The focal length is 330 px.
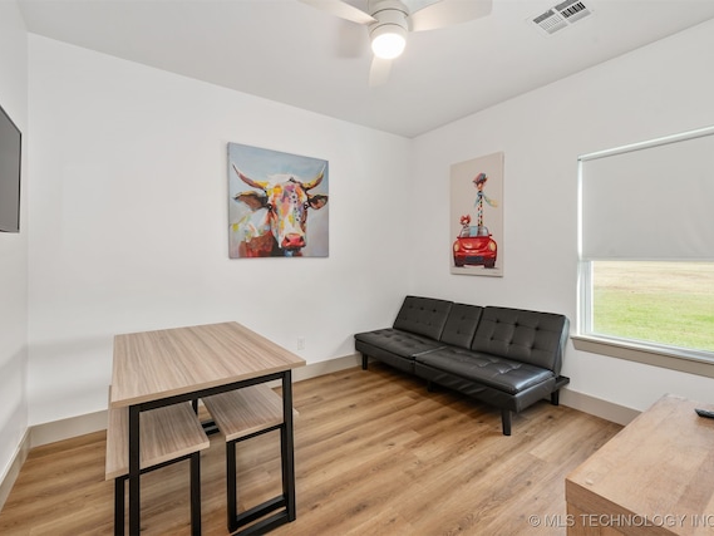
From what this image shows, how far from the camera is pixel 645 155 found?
95.6 inches

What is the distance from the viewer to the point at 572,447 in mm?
2273

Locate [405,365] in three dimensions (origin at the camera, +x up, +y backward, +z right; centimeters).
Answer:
(-93, -316, 46)

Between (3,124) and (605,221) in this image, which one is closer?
(3,124)

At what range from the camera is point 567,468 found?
205cm

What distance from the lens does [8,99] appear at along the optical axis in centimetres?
187

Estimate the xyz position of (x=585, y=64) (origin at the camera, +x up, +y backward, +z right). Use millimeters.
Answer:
(1605, -2641, 1802)

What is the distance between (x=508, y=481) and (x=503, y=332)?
1393 millimetres

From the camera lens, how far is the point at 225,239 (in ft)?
9.81

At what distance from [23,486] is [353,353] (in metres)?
2.74

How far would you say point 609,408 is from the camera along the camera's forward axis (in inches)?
103

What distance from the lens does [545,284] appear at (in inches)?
119

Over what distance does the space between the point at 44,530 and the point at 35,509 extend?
0.21 m

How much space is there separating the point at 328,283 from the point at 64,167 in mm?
2353

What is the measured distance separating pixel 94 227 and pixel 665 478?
11.1 ft

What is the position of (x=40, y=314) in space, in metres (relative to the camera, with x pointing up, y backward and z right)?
(-0.32, -2.29, -2.18)

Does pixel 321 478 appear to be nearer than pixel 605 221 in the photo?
Yes

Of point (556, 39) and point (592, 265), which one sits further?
point (592, 265)

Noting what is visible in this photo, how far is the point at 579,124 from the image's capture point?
109 inches

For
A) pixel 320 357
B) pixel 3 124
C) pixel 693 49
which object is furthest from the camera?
pixel 320 357

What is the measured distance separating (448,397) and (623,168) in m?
2.34

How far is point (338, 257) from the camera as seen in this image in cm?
373

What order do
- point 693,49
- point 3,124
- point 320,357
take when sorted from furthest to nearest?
point 320,357
point 693,49
point 3,124
